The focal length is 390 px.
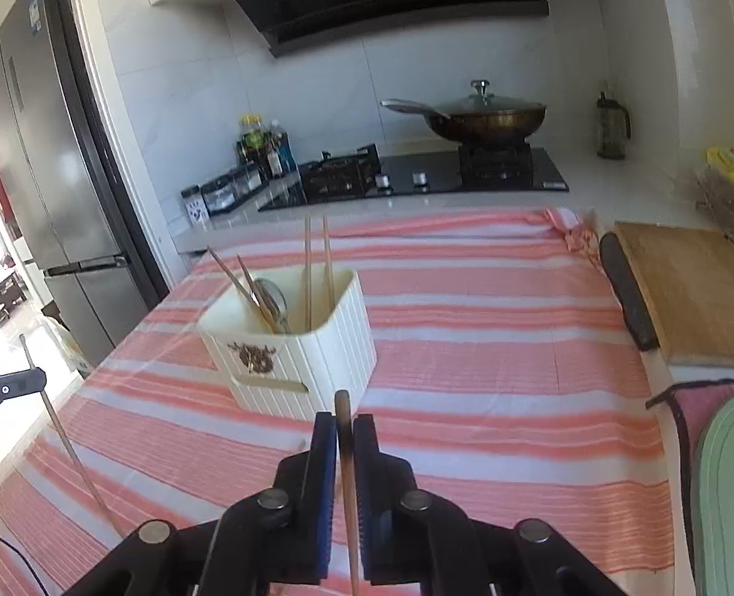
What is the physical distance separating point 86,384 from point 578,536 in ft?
2.456

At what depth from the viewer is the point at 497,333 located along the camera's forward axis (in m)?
0.465

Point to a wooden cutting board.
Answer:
[706,295]

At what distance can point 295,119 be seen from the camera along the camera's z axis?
4.160ft

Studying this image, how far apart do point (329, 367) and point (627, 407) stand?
310 millimetres

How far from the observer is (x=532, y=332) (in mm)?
451

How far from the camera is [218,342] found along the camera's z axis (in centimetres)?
37.2

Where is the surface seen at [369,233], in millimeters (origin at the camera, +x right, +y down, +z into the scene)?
(6, -128, 754)

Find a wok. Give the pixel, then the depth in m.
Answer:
(480, 117), 0.748 m

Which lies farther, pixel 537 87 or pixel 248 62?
pixel 248 62

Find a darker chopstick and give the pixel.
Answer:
[349,514]

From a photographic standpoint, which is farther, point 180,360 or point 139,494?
point 180,360

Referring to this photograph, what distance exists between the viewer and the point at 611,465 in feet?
0.882

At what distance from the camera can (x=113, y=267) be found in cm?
103.8

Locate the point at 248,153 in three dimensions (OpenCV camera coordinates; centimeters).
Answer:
(-39.6, -50.0, 121.1)

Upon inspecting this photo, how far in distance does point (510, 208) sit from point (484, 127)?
0.230m

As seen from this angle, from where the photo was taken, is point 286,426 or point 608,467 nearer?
point 608,467

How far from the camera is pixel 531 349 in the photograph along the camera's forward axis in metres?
0.425

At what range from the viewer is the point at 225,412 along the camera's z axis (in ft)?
1.434

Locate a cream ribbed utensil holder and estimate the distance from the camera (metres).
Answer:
(295, 349), 0.342 metres

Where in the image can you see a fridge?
[48, 164]

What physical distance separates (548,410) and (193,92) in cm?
123.5
